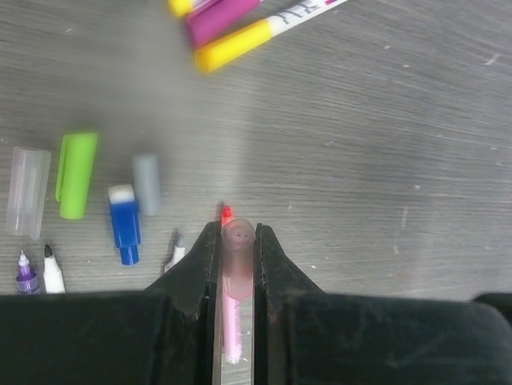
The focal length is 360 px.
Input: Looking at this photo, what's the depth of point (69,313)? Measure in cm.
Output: 3.3 cm
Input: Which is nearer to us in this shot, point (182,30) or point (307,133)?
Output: Point (182,30)
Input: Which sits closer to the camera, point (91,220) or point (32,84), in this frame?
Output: Point (32,84)
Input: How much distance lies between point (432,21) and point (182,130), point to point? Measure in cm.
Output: 18.6 cm
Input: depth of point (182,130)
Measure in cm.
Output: 18.9 cm
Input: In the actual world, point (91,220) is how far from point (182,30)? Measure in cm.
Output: 10.5 cm
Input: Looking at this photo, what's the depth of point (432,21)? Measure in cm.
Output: 24.6 cm
